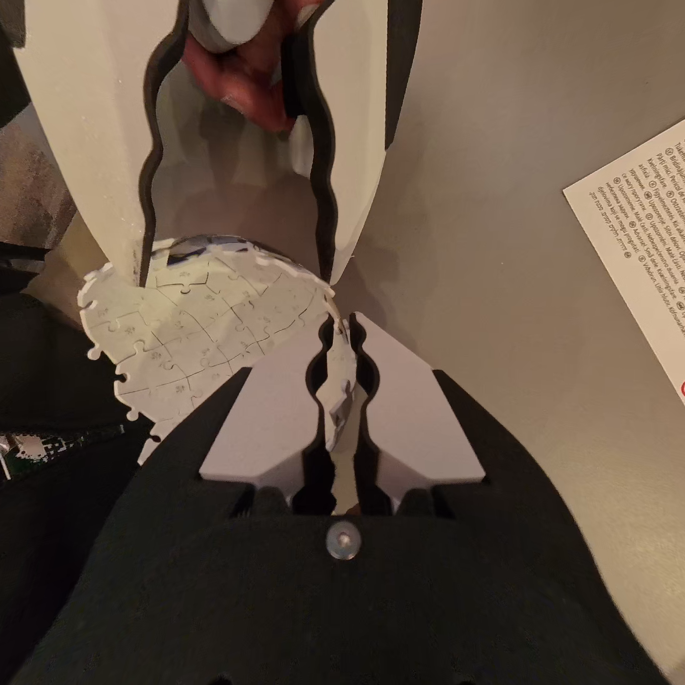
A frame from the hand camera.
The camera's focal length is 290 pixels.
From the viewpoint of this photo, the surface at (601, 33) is 5 inches away.
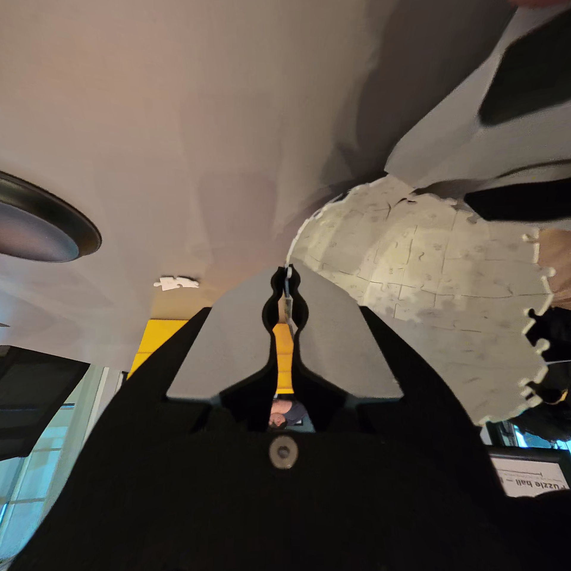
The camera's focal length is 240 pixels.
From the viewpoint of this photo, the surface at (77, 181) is 5 inches away.
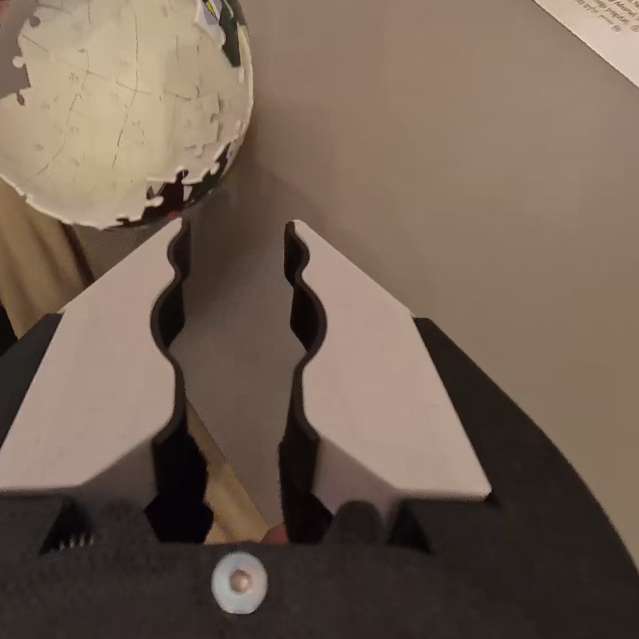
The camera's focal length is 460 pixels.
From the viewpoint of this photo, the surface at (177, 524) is 8 inches away.
